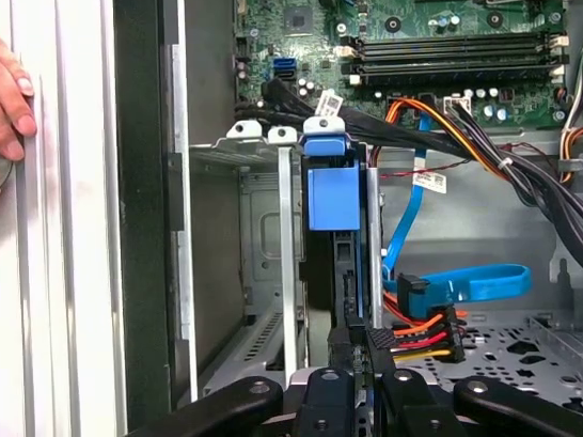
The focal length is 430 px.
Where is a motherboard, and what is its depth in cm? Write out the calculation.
Position in the image: (375, 14)
Opposite edges: (236, 26), (564, 26)
Apparent size = 564 − 236 = 328 px
Actual size ≈ 24.4 cm
Depth = focal length × actual size ÷ apparent size = 430 × 24.4 ÷ 328 = 32.0 cm
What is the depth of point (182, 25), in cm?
17.3
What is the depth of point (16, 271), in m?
0.36
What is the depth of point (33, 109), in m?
0.35
